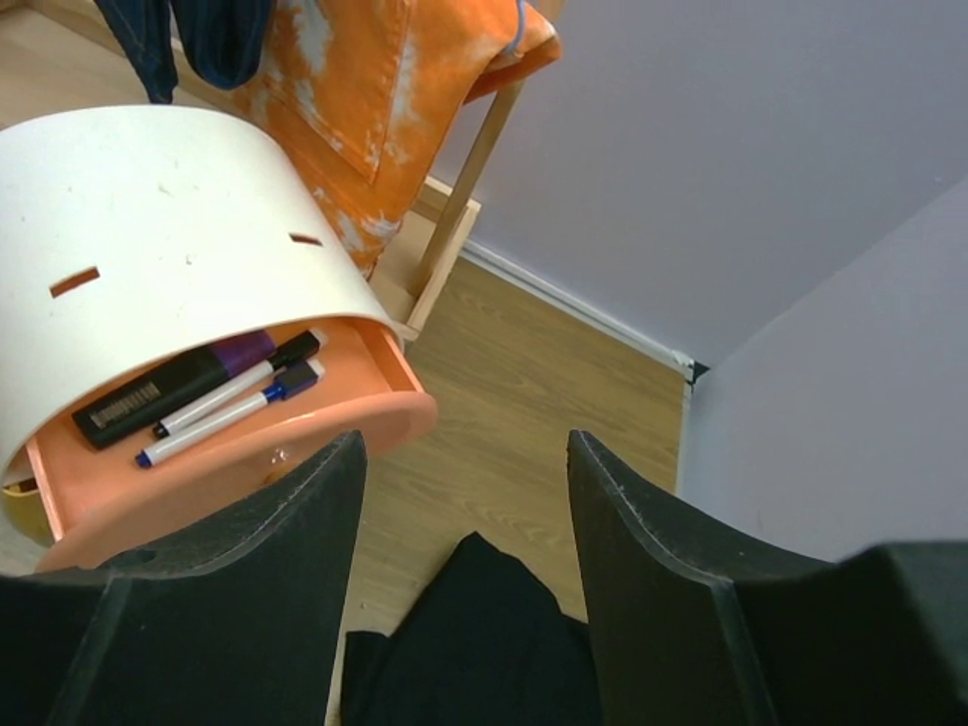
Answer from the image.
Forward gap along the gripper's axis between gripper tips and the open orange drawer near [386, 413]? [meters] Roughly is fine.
0.10 meters more.
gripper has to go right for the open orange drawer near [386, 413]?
No.
